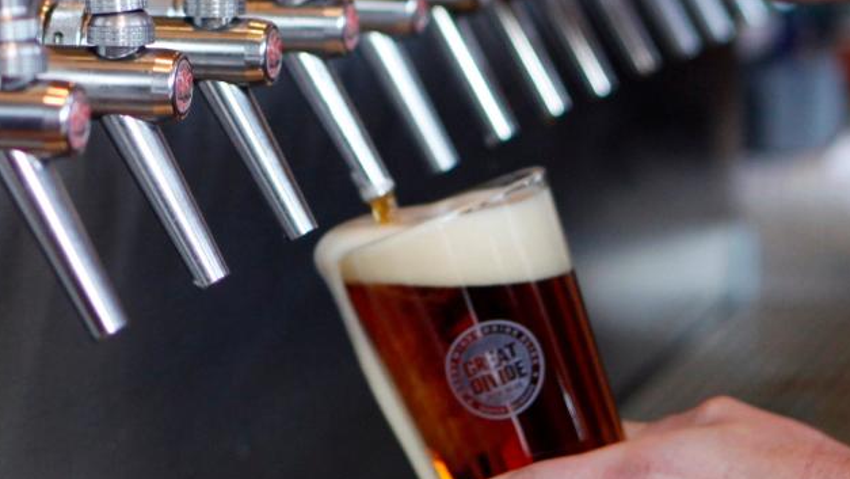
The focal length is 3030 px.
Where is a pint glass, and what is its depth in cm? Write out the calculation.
Pixel: (472, 333)
Edges: (408, 208), (538, 460)
Span in the image = √((538 − 408)² + (460 − 208)²) = 284 px
True span ≈ 10.5 cm
Depth = focal length × true span ÷ span in the image = 3030 × 10.5 ÷ 284 = 112.0 cm
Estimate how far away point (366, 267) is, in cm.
111.3
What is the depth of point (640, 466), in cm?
116.4
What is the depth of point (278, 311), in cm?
136.7
